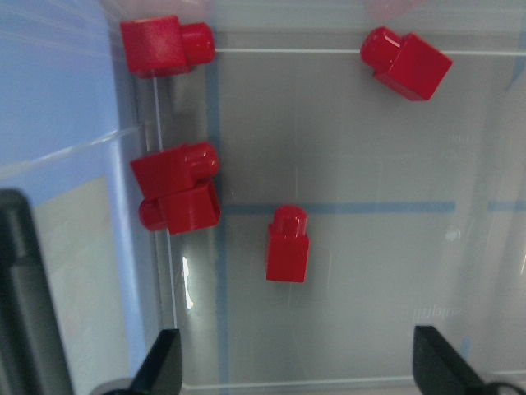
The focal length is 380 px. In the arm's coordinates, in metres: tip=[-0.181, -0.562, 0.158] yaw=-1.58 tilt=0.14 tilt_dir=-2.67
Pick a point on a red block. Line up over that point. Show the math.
Red block: at (406, 63)
Spot straight below the gripper: (270, 229)
Offset right in the image ≈ 0.097 m
Offset up in the image ≈ 0.121 m
Image right, in the arm's axes = (cos(yaw), sin(yaw)) = (cos(-1.58), sin(-1.58)) = (-0.009, -1.000)
Image up, in the arm's axes = (-sin(yaw), cos(yaw)) = (1.000, -0.009)
Move = offset right · image right + offset up · image up = 0.097 · (-0.009, -1.000) + 0.121 · (1.000, -0.009) = (0.120, -0.098) m
New position = tip + move = (-0.181, -0.562) + (0.120, -0.098) = (-0.061, -0.660) m
Length of the move = √(0.120² + (-0.098)²) = 0.155 m
Lined up before moving (within 0.02 m)? 0.155 ≥ 0.02, so no
